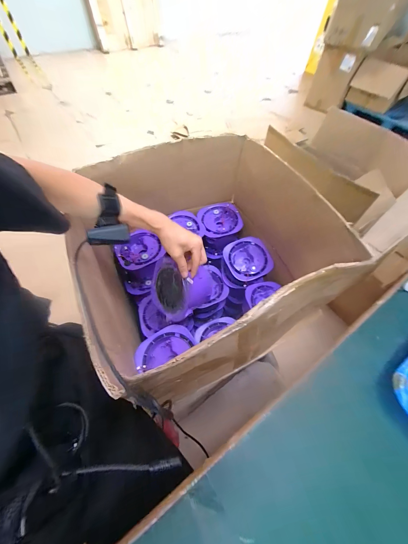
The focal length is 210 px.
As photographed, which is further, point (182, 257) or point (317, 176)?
point (317, 176)

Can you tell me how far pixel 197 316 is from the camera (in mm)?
649

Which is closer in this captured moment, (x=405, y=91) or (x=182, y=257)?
(x=182, y=257)

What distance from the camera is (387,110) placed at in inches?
76.95

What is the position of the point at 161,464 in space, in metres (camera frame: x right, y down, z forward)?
(-0.046, 0.204, 0.225)

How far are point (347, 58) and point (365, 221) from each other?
184.2 centimetres

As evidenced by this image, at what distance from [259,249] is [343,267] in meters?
0.345

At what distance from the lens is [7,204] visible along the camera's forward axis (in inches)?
8.11

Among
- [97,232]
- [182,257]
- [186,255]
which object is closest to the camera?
[97,232]

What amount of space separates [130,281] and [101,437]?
0.434m

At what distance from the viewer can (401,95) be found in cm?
182.3

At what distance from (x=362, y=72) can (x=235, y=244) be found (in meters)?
2.226

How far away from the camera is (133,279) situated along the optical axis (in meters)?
0.681

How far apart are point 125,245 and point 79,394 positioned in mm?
423

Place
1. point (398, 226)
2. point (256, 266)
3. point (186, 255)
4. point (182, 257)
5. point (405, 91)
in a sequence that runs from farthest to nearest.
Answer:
1. point (405, 91)
2. point (398, 226)
3. point (256, 266)
4. point (186, 255)
5. point (182, 257)

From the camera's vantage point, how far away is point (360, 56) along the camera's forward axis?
1.670m

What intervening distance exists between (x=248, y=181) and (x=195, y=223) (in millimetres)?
204

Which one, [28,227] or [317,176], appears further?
[317,176]

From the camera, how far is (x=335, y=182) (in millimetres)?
680

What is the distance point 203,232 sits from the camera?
2.211 ft

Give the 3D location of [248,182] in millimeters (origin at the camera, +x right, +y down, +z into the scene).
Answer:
(133, -265, 631)

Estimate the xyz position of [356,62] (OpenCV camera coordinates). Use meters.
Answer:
(1.222, -1.679, 1.700)

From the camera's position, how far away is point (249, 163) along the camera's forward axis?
22.92 inches
